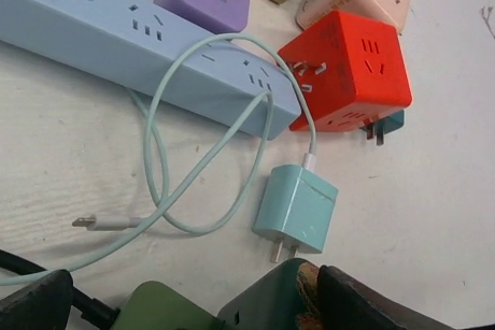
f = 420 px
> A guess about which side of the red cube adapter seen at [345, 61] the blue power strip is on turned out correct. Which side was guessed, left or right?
left
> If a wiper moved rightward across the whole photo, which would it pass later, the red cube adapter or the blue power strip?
the red cube adapter
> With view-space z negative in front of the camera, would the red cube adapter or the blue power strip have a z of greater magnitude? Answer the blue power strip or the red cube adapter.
the red cube adapter
